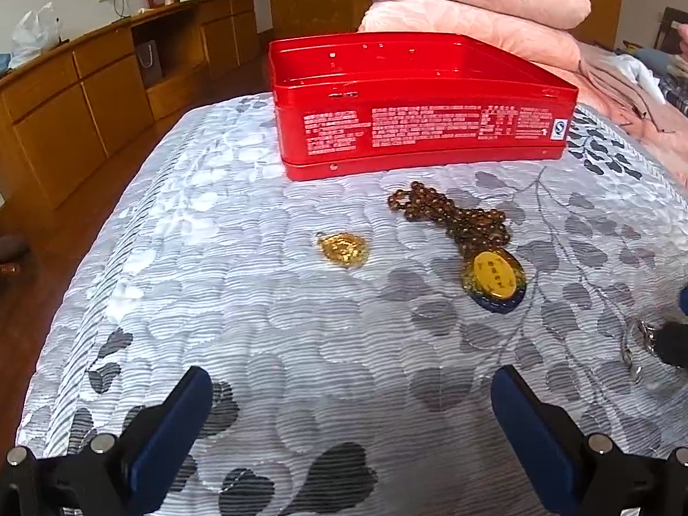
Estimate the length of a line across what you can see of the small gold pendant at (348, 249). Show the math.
Real size ≈ 2.6 cm
Opposite edges: (319, 249), (369, 249)
Size in pixels = 369 - 319 = 50 px
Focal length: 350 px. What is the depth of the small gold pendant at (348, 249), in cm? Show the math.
Distance = focal length * real size / size in pixels = 350 * 2.6 / 50 = 18.2 cm
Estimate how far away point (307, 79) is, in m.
0.376
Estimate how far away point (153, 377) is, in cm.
13.8
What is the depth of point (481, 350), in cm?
14.6
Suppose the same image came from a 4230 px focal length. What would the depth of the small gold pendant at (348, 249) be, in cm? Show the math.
Distance = focal length * real size / size in pixels = 4230 * 2.6 / 50 = 220.0 cm
